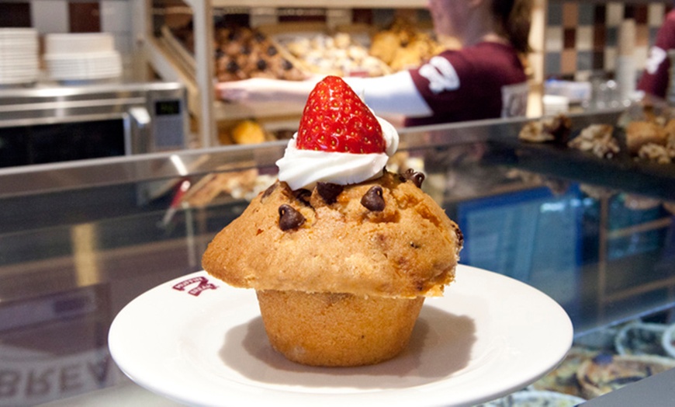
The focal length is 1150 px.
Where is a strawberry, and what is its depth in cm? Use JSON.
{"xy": [338, 121], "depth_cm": 46.1}
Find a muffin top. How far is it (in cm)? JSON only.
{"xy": [340, 241], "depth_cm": 44.2}
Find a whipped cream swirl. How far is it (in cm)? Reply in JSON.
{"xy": [334, 163], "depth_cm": 45.7}
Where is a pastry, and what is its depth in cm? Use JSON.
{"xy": [340, 239], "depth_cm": 44.3}
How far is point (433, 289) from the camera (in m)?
0.441
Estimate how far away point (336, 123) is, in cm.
46.1
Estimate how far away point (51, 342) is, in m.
0.451
